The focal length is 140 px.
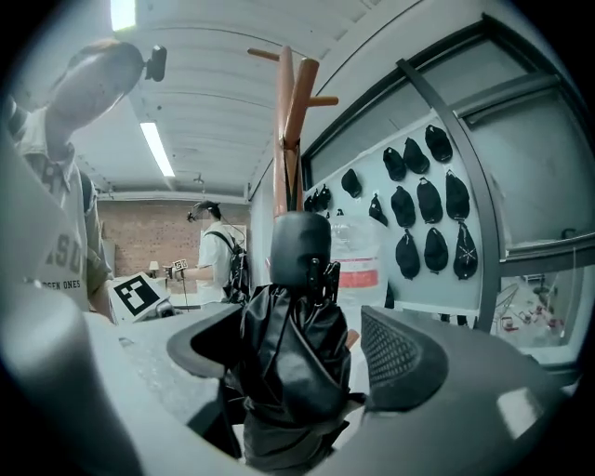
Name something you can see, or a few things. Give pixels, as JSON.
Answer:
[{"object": "folded black umbrella", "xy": [293, 359]}, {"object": "rounded black handle", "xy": [299, 243]}]

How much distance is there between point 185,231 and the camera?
2.656 m

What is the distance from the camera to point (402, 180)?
76.9cm

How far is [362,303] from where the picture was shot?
1.410 ft

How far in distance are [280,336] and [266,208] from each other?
2591 mm

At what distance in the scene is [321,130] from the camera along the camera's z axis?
1378 mm

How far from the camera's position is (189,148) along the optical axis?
1.636 m

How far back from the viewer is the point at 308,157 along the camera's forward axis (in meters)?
1.809

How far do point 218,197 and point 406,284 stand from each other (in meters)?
3.446

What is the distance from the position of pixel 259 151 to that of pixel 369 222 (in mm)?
2263

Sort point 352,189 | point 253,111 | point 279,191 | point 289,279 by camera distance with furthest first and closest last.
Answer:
point 253,111 → point 352,189 → point 279,191 → point 289,279

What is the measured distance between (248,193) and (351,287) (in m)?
3.244

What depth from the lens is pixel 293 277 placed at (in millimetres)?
106

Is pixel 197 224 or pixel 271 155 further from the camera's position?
pixel 197 224

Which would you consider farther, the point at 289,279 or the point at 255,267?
the point at 255,267

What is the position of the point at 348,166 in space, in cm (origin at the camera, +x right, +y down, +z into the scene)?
(47.3, -66.8, 118.2)

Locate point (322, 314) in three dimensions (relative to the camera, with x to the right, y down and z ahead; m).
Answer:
(0.019, 0.057, 0.097)

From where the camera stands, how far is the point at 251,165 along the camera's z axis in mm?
2406
